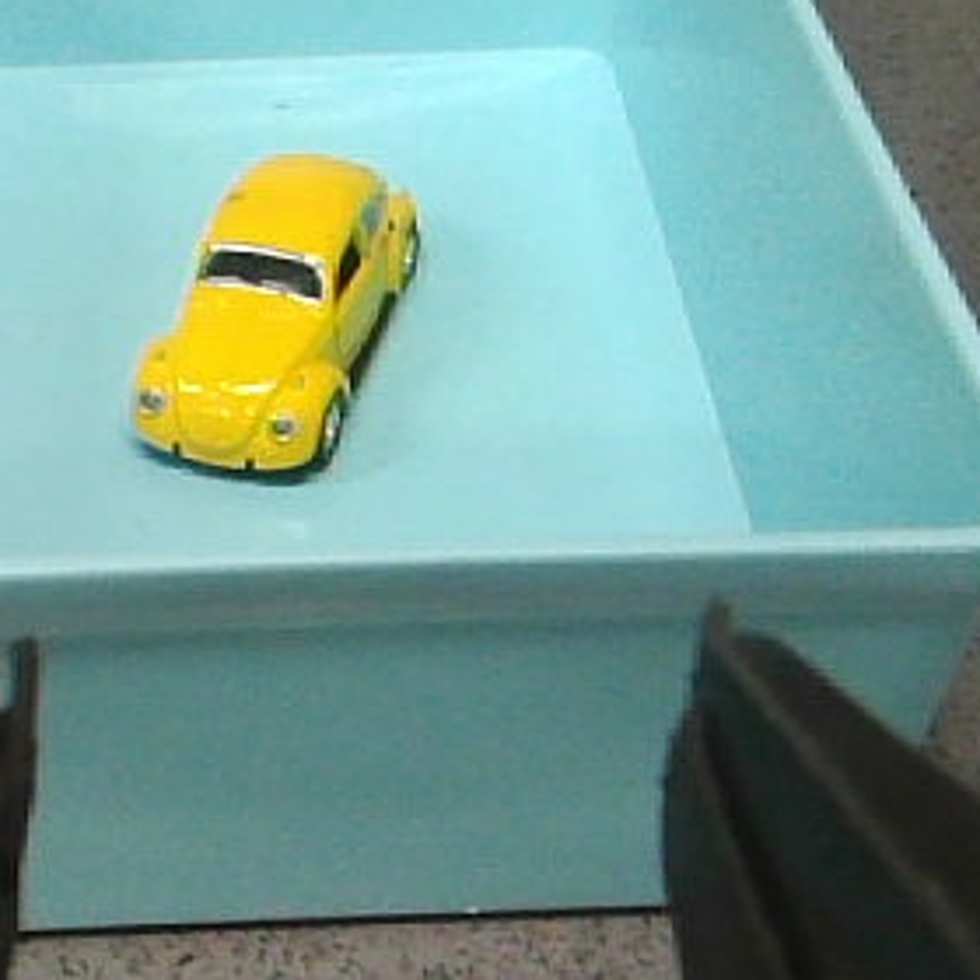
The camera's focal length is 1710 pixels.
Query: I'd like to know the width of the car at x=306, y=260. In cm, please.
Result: ~4.4 centimeters
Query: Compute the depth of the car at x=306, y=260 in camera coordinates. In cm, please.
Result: ~39.1 centimeters
